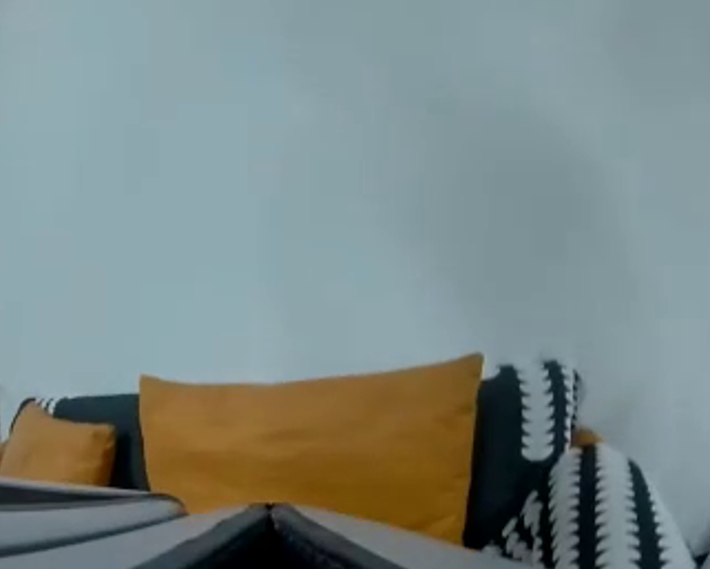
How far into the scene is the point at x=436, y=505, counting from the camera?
Somewhere near 33.0 cm.
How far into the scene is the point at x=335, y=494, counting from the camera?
Somewhere near 33.7 cm.
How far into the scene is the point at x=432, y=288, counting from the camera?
Somewhere near 49.4 cm.
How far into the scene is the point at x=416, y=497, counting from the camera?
Somewhere near 33.1 cm.
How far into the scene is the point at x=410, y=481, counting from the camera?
Somewhere near 33.5 cm.
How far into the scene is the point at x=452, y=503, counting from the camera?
Somewhere near 33.3 cm.
